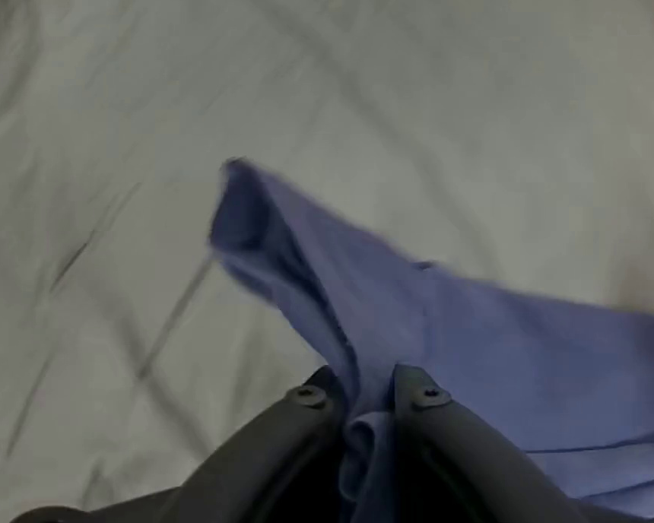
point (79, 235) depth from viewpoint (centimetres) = 24.3
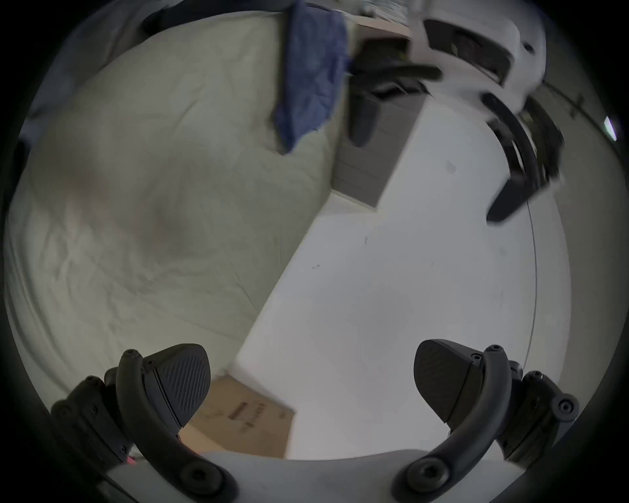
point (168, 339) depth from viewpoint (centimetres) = 35.1
